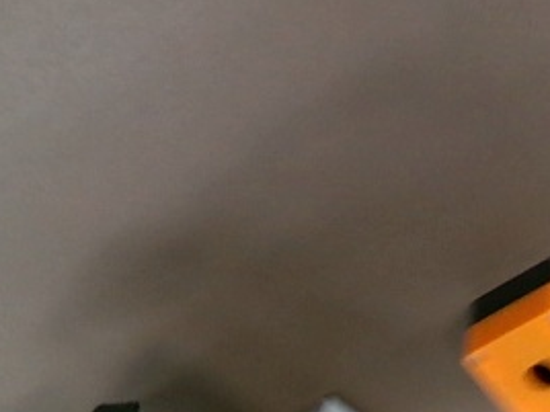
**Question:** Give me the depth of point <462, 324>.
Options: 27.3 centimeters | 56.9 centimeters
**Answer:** 56.9 centimeters

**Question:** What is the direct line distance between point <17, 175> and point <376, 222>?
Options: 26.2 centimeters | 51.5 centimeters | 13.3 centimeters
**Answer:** 26.2 centimeters

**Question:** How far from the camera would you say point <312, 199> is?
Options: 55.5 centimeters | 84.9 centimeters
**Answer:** 55.5 centimeters

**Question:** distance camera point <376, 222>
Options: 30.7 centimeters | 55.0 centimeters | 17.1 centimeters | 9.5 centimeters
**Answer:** 55.0 centimeters

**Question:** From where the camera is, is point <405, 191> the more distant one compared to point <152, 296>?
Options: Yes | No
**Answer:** No

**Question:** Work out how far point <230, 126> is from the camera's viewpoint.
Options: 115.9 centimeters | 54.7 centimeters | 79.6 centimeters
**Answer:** 54.7 centimeters

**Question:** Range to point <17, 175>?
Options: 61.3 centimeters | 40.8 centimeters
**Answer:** 61.3 centimeters

